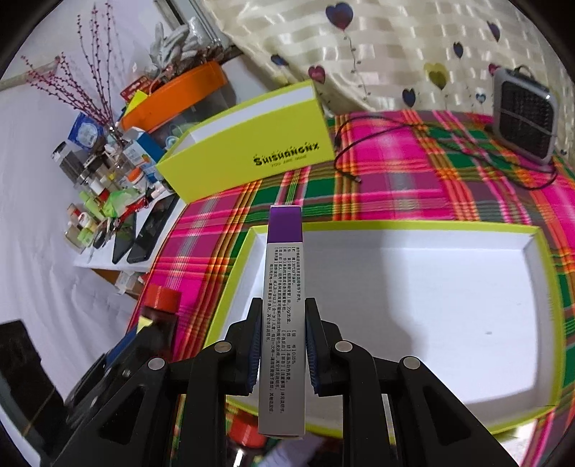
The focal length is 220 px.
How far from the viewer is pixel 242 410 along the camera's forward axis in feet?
0.465

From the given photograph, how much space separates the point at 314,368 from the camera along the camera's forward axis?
0.074 metres

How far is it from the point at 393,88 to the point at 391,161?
0.824ft

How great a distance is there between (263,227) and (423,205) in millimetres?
165

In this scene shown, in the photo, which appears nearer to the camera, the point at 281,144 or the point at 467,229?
the point at 467,229

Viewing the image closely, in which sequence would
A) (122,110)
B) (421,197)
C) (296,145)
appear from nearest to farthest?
(421,197) < (296,145) < (122,110)

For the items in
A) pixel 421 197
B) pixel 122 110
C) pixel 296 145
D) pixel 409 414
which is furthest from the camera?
pixel 122 110

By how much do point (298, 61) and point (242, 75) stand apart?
0.196 m

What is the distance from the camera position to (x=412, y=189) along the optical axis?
0.211 meters

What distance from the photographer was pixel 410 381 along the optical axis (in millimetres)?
56

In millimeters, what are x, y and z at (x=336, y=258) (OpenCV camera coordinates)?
(45, 11, 194)

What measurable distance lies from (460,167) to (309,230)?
0.218m

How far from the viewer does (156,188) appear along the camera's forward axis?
49.5 centimetres

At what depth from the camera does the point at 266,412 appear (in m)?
0.078

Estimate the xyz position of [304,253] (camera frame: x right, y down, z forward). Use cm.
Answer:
(1.8, 0.6, 21.0)

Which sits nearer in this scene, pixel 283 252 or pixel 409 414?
pixel 409 414

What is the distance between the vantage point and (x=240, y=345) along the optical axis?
82 millimetres

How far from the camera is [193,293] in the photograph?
24.0 cm

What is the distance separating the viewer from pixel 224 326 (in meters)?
0.170

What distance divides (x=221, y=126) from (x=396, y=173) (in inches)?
13.35

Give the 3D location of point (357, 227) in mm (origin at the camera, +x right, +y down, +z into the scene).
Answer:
(59, -16, 175)

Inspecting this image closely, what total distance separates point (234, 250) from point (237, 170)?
135 millimetres

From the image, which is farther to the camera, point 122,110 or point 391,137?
point 122,110
